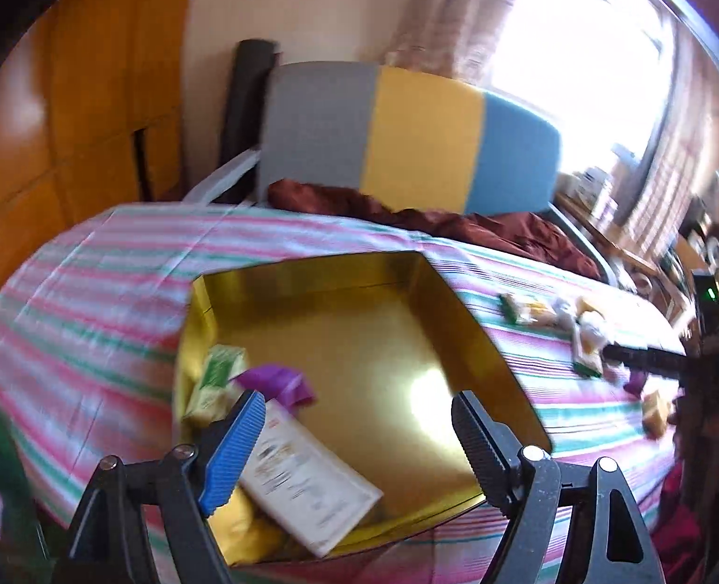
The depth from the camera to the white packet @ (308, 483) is 13.8 centimetres.
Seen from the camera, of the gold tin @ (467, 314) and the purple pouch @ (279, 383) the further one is the gold tin.
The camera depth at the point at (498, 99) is 78.5 centimetres.
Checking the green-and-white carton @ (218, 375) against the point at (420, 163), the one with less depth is the green-and-white carton @ (218, 375).
